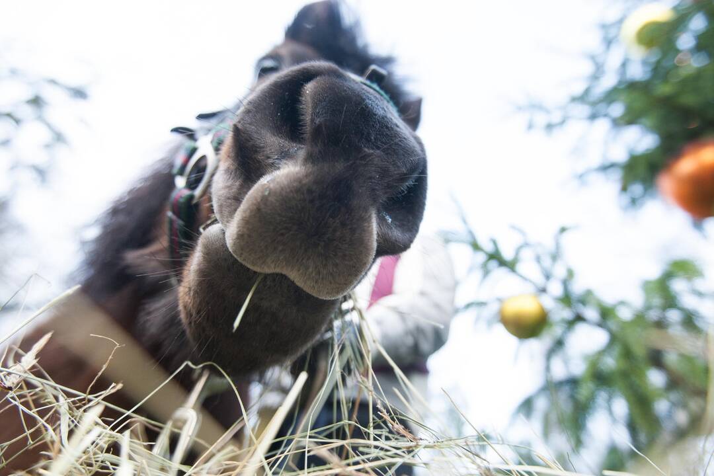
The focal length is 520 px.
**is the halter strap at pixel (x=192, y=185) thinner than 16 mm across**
no

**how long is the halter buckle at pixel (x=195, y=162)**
60 mm

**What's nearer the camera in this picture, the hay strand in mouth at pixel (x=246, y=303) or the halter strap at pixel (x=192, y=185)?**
the hay strand in mouth

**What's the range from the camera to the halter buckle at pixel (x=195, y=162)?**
443 mm

